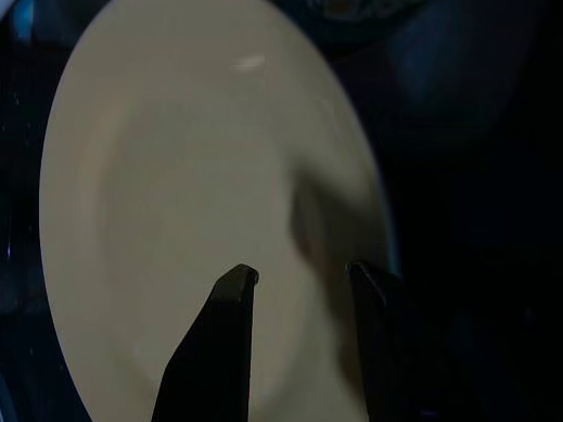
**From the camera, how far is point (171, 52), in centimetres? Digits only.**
15.8

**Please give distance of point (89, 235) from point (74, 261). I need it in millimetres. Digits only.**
18

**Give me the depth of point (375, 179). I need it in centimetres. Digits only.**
10.5

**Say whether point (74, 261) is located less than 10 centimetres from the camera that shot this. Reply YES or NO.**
NO

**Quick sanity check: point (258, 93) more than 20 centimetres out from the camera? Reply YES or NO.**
NO

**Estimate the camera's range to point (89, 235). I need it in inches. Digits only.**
8.8

